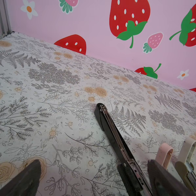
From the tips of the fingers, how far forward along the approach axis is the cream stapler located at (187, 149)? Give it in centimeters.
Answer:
10.9 centimeters
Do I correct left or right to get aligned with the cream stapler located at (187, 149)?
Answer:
right
